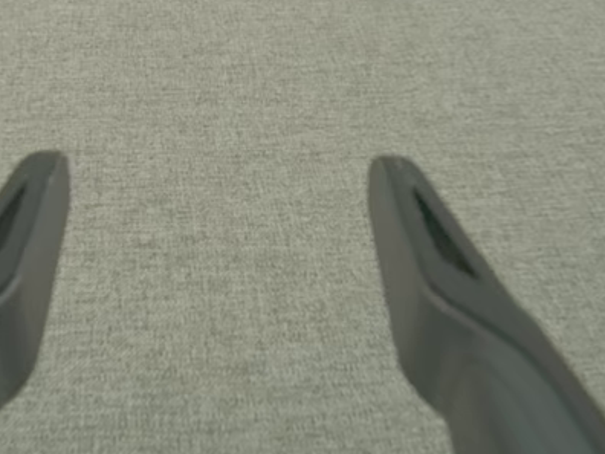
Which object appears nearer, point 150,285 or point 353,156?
point 150,285

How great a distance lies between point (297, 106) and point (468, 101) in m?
0.057

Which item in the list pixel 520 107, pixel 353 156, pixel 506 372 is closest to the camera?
pixel 506 372

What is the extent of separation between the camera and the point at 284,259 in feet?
0.663

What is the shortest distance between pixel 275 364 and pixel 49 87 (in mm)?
122

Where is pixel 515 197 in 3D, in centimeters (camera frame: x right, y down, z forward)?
(6.1, -0.9, 22.6)

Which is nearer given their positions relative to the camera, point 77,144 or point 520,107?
point 77,144

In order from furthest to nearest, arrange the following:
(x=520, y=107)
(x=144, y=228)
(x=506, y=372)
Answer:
(x=520, y=107), (x=144, y=228), (x=506, y=372)

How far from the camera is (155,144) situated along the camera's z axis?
22.4 centimetres

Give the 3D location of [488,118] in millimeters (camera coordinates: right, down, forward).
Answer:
(59, -36, 248)

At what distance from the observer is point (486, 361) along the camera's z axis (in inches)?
3.06

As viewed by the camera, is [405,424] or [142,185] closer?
[405,424]

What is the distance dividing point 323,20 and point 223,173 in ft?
0.298

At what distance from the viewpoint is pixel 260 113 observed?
0.238 metres

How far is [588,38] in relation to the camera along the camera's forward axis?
28.6cm

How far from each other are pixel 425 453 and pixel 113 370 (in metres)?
0.073

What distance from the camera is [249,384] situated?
17.9 cm

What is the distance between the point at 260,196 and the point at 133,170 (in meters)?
0.038

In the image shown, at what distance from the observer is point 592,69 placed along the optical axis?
272 mm

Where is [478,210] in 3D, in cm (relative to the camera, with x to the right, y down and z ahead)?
(5.0, -0.6, 22.1)

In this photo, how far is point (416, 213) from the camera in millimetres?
95

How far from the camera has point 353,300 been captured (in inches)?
7.76

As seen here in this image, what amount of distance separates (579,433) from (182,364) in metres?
0.121
